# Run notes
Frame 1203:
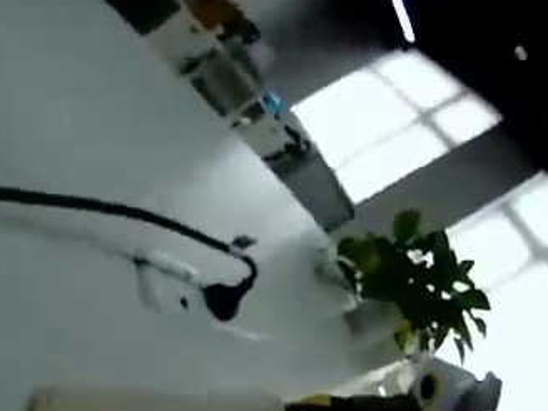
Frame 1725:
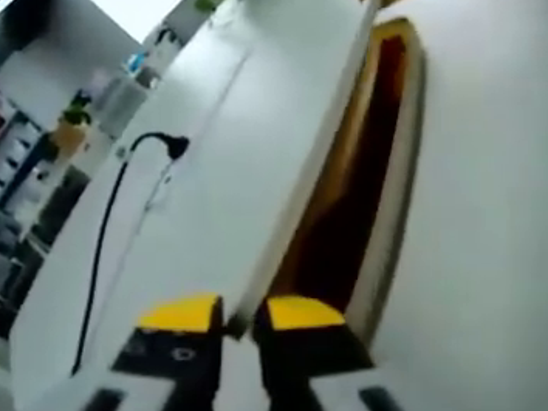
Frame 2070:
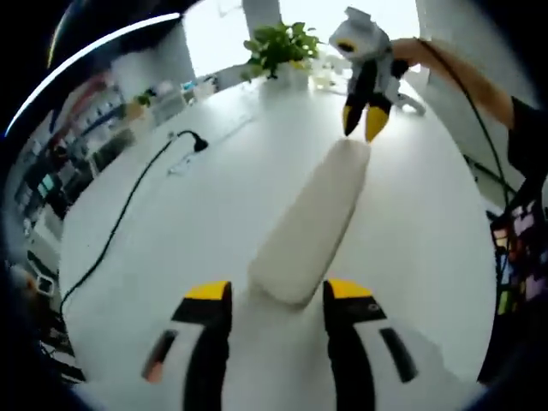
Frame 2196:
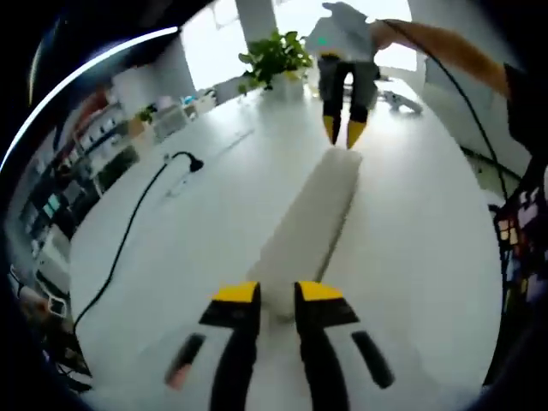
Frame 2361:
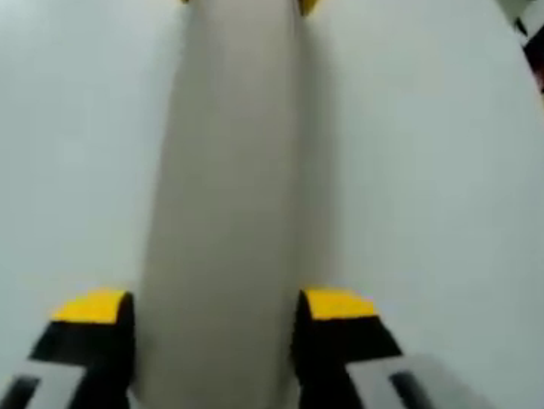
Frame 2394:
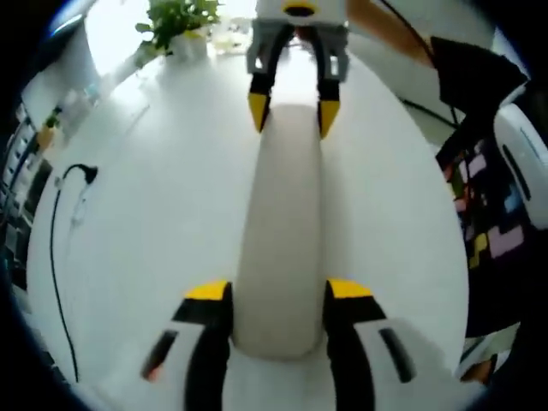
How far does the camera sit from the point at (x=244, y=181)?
0.18 m
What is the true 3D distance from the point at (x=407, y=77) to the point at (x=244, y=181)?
2.56 m
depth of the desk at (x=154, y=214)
0.16 m
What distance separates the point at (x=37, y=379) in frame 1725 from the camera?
0.34 m
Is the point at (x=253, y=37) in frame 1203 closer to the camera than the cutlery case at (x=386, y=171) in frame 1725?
no
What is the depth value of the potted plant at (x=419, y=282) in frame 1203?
0.80 m
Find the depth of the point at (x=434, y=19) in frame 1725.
0.21 m
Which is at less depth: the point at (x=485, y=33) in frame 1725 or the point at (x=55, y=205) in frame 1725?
the point at (x=485, y=33) in frame 1725
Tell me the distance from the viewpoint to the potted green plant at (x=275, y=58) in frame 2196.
0.63 m
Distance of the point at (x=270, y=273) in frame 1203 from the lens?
0.49 m
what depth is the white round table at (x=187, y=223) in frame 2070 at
0.22 m
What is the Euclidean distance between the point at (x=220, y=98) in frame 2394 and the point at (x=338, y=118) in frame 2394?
0.20 m
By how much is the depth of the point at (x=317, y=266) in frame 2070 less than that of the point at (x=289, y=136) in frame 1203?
3.11 m
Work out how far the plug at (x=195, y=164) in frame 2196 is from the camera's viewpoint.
0.37 m
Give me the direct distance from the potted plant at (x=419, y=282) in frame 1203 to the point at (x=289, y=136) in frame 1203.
2.60 m
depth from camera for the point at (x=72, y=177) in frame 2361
0.12 m
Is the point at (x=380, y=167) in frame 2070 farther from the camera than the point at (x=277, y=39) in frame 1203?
no
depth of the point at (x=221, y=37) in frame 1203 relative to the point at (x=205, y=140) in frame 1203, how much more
1.95 m
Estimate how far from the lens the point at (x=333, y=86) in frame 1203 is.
4.05 m
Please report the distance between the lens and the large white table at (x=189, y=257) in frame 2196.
0.21 m
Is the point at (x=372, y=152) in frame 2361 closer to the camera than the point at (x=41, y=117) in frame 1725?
yes
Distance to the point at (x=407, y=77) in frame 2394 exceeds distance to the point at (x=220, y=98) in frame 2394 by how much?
1.12 m
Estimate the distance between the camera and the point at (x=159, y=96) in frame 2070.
1.81 m
